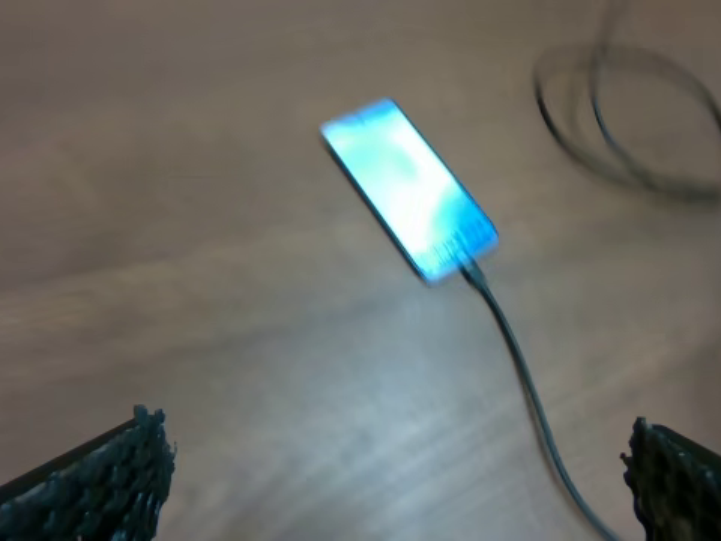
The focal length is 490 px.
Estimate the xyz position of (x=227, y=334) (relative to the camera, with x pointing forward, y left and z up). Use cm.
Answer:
(35.0, 9.2, -4.5)

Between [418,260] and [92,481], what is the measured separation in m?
0.31

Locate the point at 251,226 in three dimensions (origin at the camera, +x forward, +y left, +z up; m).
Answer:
(0.388, 0.083, 0.034)

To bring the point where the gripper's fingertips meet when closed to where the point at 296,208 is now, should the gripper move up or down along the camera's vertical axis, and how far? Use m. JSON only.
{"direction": "up", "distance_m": 0.084}

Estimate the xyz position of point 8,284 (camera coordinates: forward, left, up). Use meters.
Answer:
(0.363, 0.246, -0.010)

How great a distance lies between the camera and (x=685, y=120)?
0.46 metres

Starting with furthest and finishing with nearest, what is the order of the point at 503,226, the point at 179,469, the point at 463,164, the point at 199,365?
the point at 463,164
the point at 503,226
the point at 199,365
the point at 179,469

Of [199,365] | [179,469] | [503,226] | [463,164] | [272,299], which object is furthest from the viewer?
[463,164]

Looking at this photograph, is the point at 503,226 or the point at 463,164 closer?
the point at 503,226

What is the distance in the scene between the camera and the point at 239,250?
14.93 inches

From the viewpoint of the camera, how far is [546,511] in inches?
11.96

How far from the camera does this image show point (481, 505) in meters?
0.30

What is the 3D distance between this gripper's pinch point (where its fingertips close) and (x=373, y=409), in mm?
242

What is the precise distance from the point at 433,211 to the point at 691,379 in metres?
0.23

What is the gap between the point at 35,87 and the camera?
0.44 metres

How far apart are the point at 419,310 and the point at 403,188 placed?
0.10m

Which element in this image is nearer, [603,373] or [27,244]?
[603,373]

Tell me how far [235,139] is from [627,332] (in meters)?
0.36

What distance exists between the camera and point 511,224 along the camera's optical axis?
397 millimetres

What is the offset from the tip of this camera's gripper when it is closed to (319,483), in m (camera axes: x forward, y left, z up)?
(0.215, 0.033, -0.100)

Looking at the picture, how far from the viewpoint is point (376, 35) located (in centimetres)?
48.9

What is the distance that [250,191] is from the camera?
40.2 cm

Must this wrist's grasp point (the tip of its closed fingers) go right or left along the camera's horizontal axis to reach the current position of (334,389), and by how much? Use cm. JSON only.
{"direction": "left", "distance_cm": 2.5}

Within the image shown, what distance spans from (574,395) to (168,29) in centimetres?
48.6

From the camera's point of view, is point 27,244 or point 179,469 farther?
point 27,244

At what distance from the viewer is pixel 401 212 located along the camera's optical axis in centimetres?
38.9

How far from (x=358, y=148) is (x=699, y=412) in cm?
33.3
